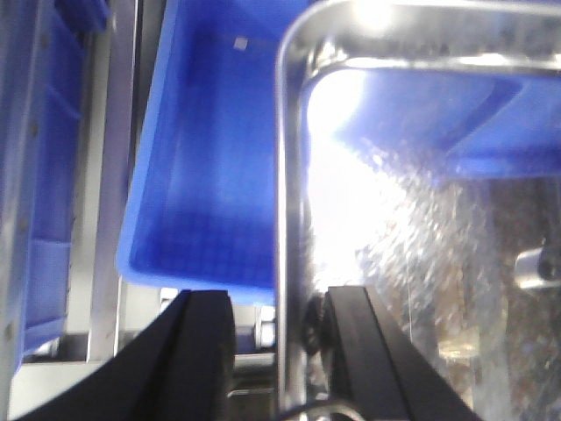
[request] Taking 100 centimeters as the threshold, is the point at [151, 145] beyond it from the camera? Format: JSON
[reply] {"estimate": false}
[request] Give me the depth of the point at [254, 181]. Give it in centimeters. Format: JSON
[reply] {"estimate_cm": 67}
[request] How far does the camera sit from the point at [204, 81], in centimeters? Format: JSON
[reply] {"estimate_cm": 71}
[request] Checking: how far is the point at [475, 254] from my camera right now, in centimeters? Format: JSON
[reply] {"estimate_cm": 16}
